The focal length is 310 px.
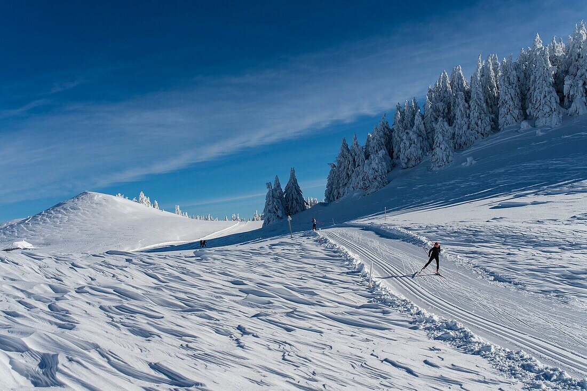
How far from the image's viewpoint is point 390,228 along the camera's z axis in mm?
25281

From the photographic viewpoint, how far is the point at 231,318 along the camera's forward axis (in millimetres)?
8344

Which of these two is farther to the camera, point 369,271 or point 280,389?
point 369,271

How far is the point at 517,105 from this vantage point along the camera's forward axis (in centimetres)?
5684

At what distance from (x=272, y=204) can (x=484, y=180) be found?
3779 centimetres

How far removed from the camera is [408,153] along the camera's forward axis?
2534 inches

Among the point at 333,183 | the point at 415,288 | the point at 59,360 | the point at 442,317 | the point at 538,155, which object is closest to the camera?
the point at 59,360

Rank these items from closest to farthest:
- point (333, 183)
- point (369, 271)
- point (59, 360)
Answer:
point (59, 360)
point (369, 271)
point (333, 183)

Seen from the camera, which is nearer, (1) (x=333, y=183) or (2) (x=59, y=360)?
(2) (x=59, y=360)

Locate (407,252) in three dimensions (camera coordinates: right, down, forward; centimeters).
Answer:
(683, 339, 1822)

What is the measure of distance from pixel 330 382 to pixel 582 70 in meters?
68.2

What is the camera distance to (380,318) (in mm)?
9273

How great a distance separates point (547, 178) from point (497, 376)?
39.8 meters

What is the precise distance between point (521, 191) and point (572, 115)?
29.9 metres

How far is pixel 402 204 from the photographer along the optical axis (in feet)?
142

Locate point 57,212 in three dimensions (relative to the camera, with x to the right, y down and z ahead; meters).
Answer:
(-59.42, 4.36, 76.81)

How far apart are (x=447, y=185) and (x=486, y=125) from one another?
2312 cm

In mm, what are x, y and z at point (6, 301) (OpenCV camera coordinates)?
(-6798, 2511, 7234)

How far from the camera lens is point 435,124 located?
219 feet

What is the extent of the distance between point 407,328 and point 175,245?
1879 inches

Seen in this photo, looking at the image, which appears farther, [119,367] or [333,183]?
[333,183]

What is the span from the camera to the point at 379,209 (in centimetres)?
4441

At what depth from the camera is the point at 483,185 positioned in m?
40.6
